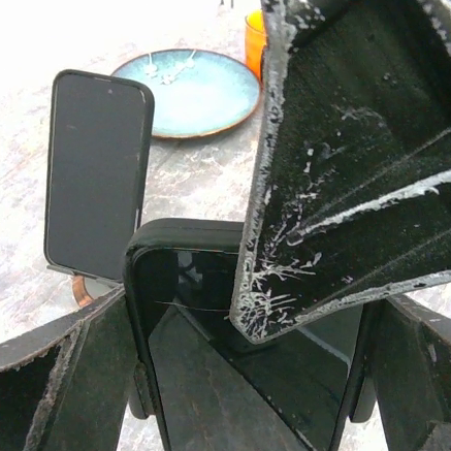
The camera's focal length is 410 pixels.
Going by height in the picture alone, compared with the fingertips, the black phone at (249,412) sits lower.
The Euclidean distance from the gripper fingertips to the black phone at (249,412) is 1.7 inches.
